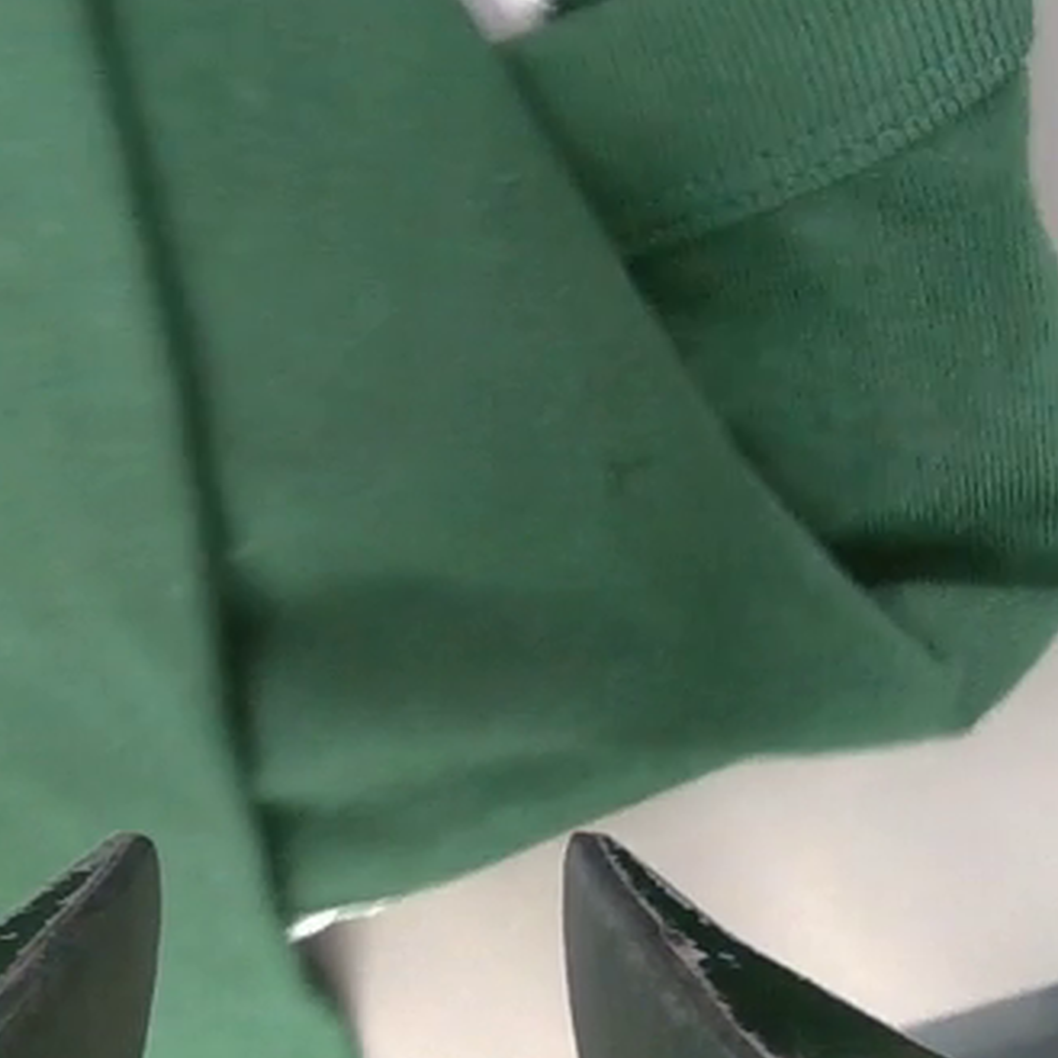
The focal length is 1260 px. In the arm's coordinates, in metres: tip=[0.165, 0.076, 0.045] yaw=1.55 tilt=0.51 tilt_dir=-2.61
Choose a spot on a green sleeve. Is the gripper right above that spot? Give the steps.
Green sleeve: at (808, 387)
Spot straight below the gripper: (396, 787)
Gap right in the picture ≈ 0.044 m
Gap up in the picture ≈ 0.054 m
Picture right, in the arm's axes = (cos(yaw), sin(yaw)) = (cos(1.55), sin(1.55)) = (0.021, 1.000)
Picture up, in the arm's axes = (-sin(yaw), cos(yaw)) = (-1.000, 0.021)
Move = gap right · picture right + gap up · picture up = 0.044 · (0.021, 1.000) + 0.054 · (-1.000, 0.021) = (-0.053, 0.045) m
Goal = tip + move = (0.165, 0.076) + (-0.053, 0.045) = (0.112, 0.121) m
Distance to move = √((-0.053)² + 0.045²) = 0.070 m
Lined up (within 0.02 m)? 0.070 ≥ 0.02, so no
